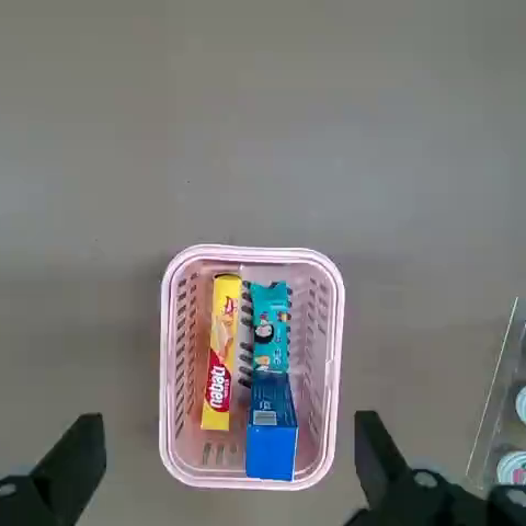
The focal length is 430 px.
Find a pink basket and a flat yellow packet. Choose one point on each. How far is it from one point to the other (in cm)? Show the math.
Pink basket: pixel (251, 367), depth ~ 62.5 cm
Flat yellow packet: pixel (223, 367), depth ~ 52.5 cm
Offset in the image plane ~ 4.2 cm
Depth offset = 62.5 - 52.5 = 10.0 cm
Straight-line distance = sqrt(offset in the image plane**2 + depth offset**2) = sqrt(4.2**2 + 10.0**2) = 10.8 cm
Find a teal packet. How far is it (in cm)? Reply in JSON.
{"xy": [267, 329], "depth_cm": 58.1}
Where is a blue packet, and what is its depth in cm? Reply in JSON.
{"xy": [272, 442], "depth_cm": 45.4}
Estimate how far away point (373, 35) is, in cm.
58.0
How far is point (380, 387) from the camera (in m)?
0.63
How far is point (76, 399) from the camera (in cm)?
62.7
